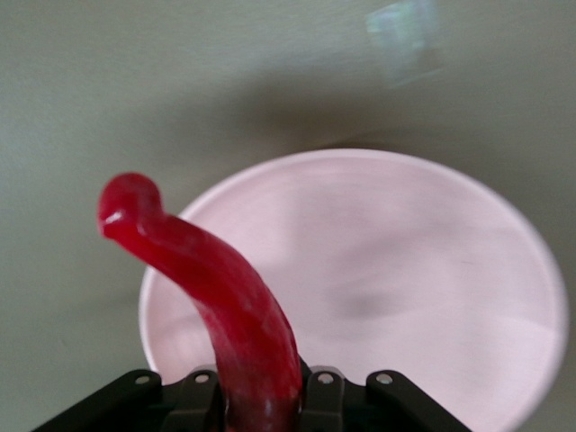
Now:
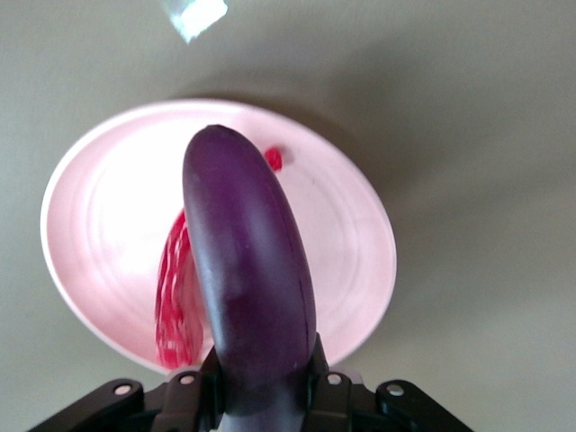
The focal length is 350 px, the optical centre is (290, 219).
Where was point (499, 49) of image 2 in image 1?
out of view
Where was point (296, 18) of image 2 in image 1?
[511, 90]
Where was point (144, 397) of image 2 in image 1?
on the gripper
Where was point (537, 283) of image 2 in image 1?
out of view
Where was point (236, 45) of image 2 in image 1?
[436, 102]
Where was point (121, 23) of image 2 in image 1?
[321, 51]
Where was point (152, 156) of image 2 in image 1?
[305, 196]
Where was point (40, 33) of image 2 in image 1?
[227, 41]
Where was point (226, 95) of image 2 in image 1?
[404, 150]
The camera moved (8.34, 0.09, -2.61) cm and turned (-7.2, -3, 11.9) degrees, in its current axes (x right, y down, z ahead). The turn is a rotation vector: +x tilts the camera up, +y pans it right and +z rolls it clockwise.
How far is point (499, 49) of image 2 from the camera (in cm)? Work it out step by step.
Same point in image 1: out of view, so can't triangulate
Depth ≈ 16.2 cm
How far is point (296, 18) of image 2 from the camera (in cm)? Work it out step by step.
Same point in image 1: (511, 90)
Lens distortion: small
With the camera's turn undone = (511, 90) rotated by (7.2, 3, -11.9) degrees = (514, -19)
Shift in x = 514 - 296 = 218 px
Pixels from centre = 514 - 290 = 224 px
Depth = (focal length · move right - pixels from centre · move ahead) / shift = (350 · 8.34 - 224 · (-2.61)) / 218 = (2919 - (-584.64)) / 218 = 3503.64 / 218 = 16.1 cm
